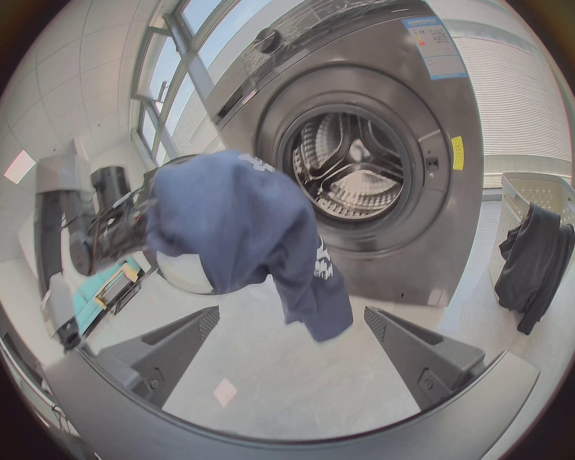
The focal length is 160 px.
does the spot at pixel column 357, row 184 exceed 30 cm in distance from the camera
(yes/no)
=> Yes
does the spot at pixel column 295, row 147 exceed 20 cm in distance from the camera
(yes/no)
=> Yes
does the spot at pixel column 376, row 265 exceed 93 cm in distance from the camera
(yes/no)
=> No
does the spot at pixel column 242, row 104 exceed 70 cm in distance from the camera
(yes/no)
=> No
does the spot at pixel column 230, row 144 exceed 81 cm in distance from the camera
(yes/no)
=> No
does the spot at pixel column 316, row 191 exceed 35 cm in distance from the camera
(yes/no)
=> Yes
